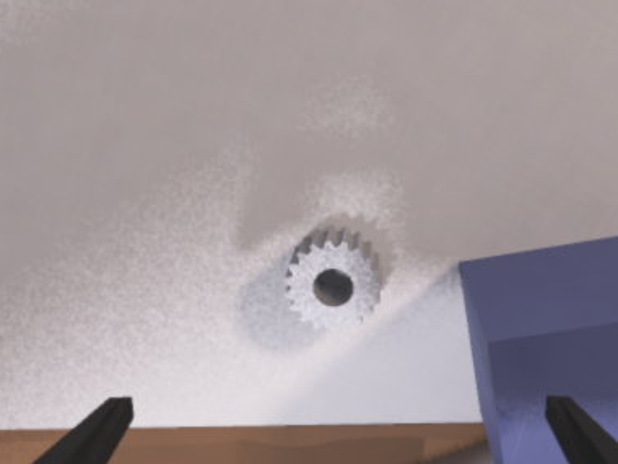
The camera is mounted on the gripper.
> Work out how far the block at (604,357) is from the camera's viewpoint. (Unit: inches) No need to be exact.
The camera is 5in from the block at (604,357).
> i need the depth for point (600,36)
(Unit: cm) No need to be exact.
About 17cm from the camera.
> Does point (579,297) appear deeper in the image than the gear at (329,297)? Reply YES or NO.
NO.
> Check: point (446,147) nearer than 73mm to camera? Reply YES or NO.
NO.
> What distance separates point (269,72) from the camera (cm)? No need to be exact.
Point (269,72) sits about 18cm away.
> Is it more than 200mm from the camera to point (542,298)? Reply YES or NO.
NO.
